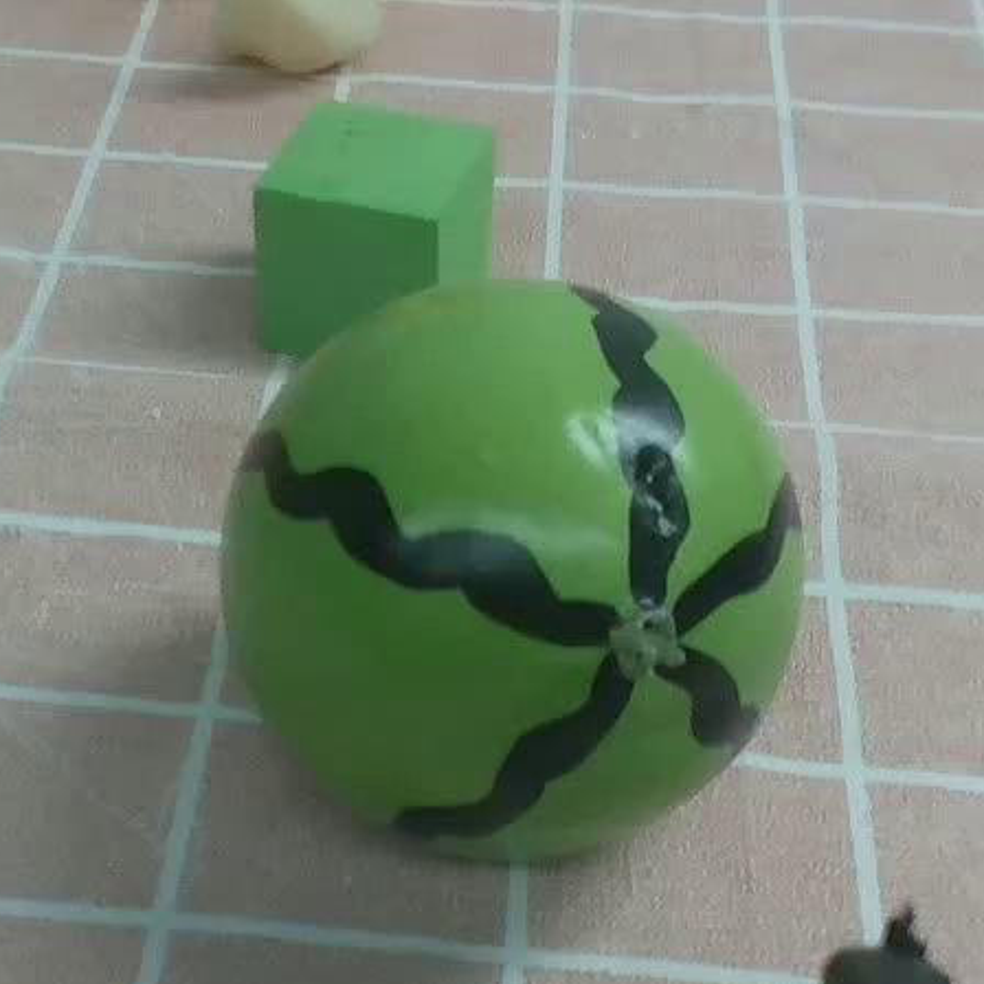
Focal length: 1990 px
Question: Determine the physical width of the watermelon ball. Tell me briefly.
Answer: 72 mm, roughly.

